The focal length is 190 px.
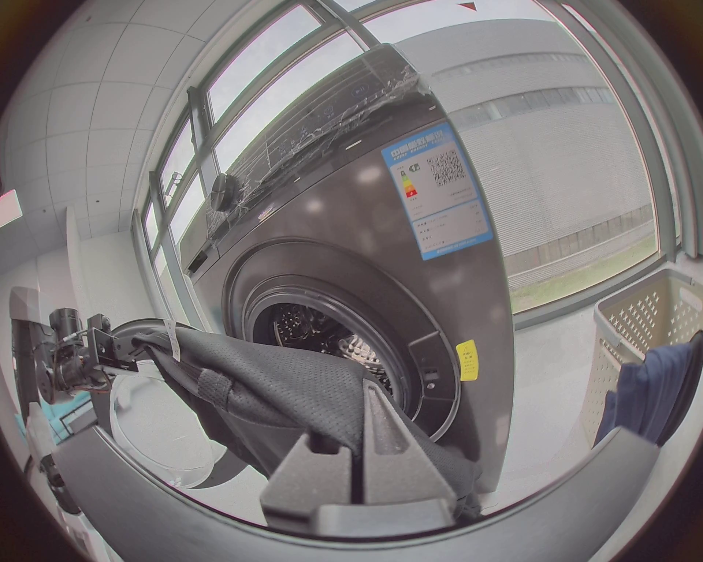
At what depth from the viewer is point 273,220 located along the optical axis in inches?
8.86

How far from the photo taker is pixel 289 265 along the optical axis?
0.815ft

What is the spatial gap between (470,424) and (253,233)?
0.408m

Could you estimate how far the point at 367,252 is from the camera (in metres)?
0.192

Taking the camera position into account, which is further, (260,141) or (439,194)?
(260,141)

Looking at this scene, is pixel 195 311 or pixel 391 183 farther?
pixel 195 311

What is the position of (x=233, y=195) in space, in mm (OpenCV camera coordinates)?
(-172, -125, 235)

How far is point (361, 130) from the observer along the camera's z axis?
0.495 ft

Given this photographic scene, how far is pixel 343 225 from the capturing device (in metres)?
0.192

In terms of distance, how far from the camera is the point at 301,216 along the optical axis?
20.8cm

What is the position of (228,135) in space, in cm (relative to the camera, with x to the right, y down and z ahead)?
(-101.4, -119.6, 115.3)

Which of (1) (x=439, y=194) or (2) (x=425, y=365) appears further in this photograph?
(2) (x=425, y=365)

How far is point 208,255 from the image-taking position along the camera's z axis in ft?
1.029

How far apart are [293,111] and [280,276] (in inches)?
8.55

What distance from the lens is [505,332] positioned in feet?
0.507

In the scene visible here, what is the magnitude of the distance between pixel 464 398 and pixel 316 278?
0.242 m

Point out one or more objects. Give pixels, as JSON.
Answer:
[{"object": "garment", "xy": [279, 379]}]

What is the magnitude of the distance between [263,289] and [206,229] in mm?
163
